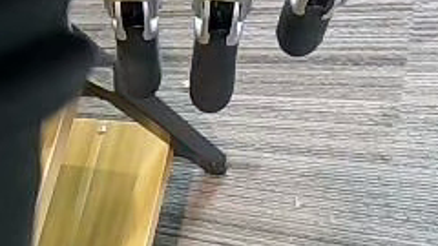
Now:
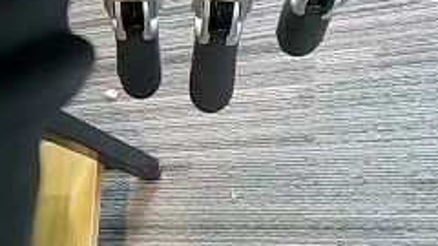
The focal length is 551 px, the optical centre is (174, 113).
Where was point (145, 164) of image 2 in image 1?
[214, 158]
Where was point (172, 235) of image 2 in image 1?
[228, 233]
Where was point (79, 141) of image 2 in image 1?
[161, 123]
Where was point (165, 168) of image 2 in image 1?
[232, 165]
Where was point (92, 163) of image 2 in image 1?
[164, 147]
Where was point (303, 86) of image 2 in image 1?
[388, 104]
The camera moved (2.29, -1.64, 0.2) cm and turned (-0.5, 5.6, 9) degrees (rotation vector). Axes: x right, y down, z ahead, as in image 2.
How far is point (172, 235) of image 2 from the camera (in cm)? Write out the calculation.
In image 1: (228, 233)
Lens distortion: small
Without the rotation = (228, 233) rotated by (0.5, -5.6, -9) degrees = (192, 222)
Disparity in x = 192 - 172 = 20 px
Pixels from centre = 192 - 174 = 18 px
Depth = (focal length * move right - pixels from centre * move ahead) / disparity = (551 * 2.29 - 18 * 0.2) / 20 = (1261.79 - 3.6) / 20 = 1258.19 / 20 = 62.9 cm
